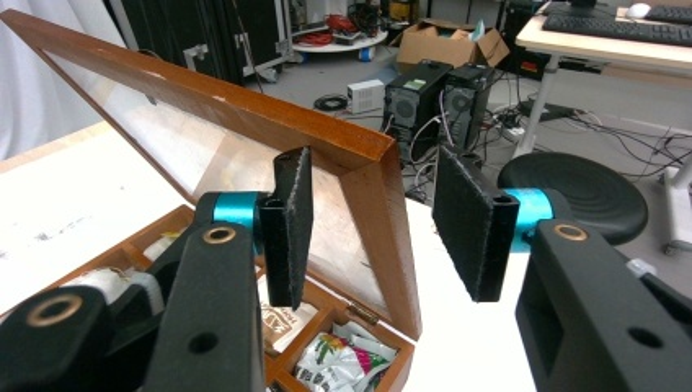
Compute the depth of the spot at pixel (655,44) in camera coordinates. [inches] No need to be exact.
37 in
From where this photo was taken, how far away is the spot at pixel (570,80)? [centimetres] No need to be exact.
140 cm
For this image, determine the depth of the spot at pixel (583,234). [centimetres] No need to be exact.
7 cm
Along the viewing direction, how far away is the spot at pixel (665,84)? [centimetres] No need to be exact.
124 cm
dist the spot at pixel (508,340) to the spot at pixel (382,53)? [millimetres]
2990 mm
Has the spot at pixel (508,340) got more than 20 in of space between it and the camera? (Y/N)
N
